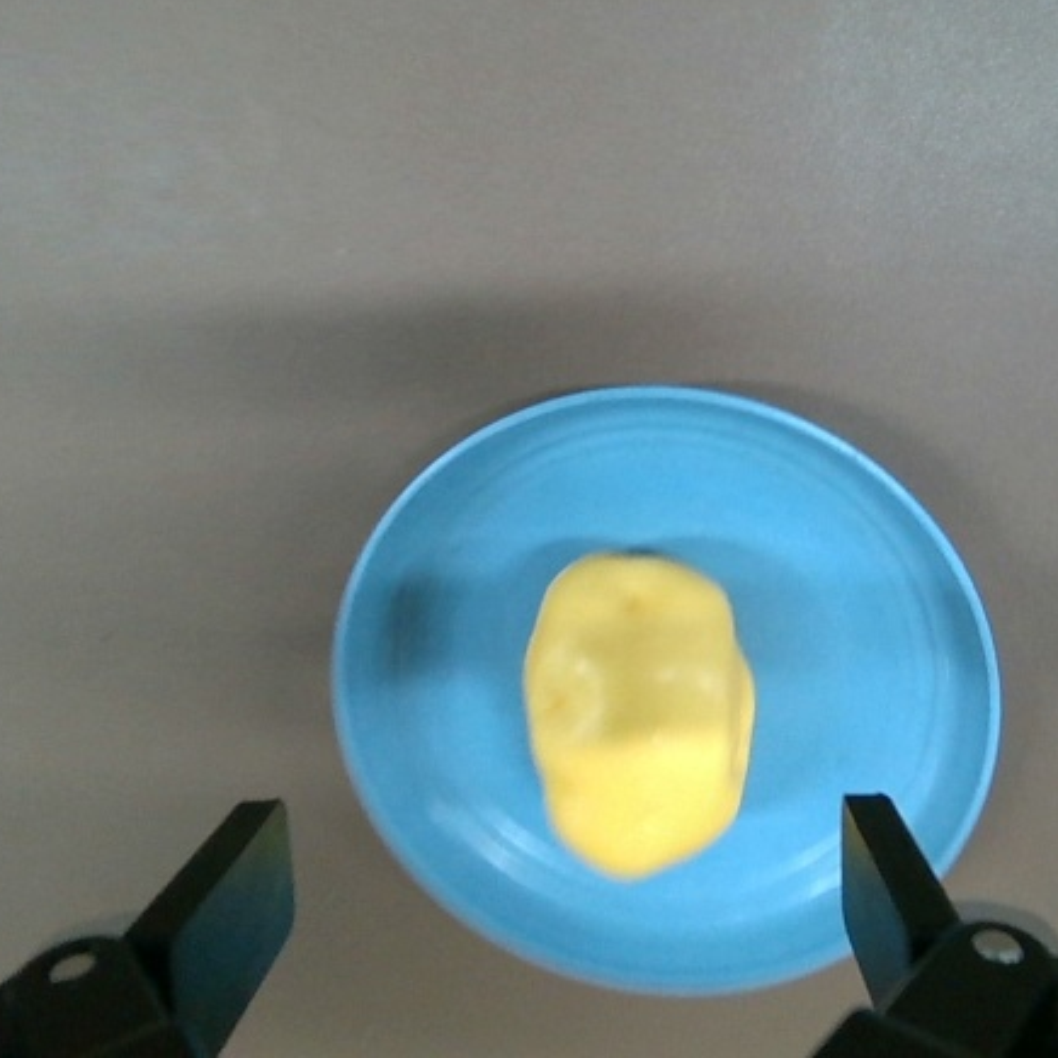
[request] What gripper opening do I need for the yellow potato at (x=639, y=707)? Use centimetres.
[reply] ~6.2 centimetres.
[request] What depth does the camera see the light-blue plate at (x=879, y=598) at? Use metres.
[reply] ~0.270 metres.
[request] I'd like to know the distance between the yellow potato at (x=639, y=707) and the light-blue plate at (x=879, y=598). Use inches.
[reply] ~3.2 inches.
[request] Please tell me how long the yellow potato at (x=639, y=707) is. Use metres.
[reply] ~0.088 metres.
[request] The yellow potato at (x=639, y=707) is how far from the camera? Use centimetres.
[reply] ~23.7 centimetres.
